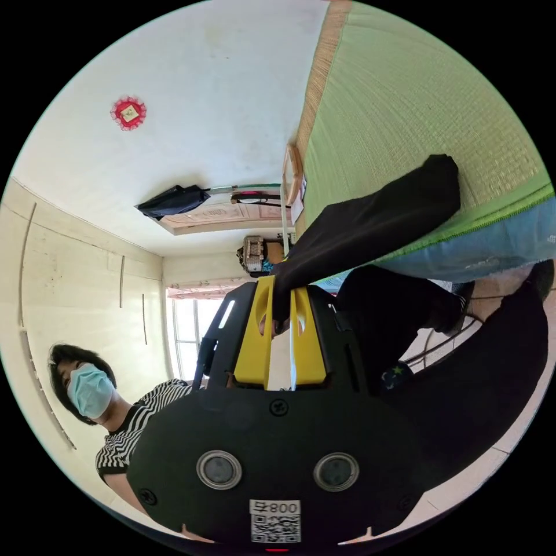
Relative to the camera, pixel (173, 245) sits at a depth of 295 centimeters.
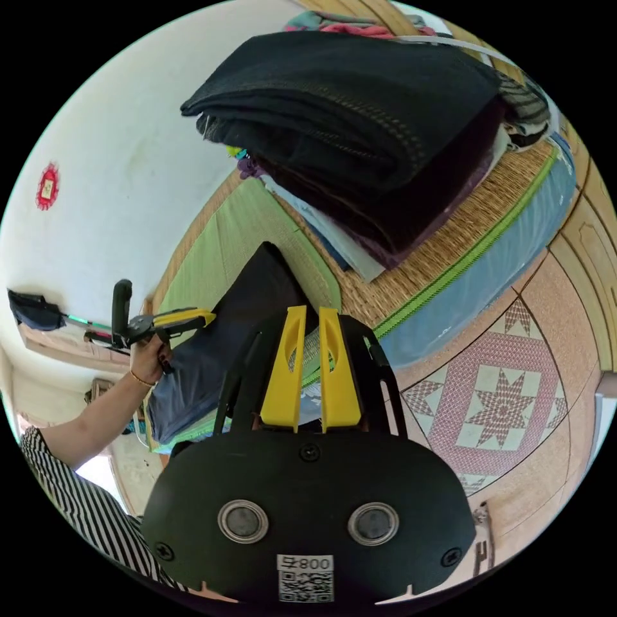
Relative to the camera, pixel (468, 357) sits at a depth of 58 centimeters.
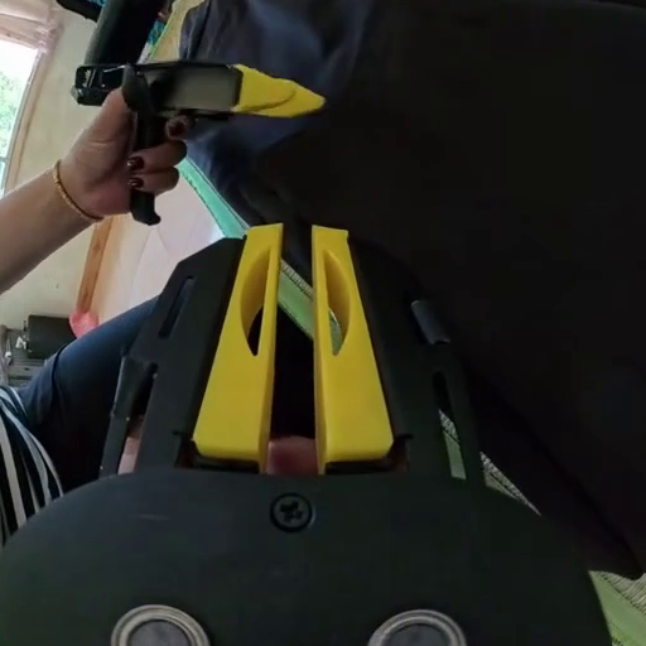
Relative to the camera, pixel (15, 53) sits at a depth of 159 centimeters.
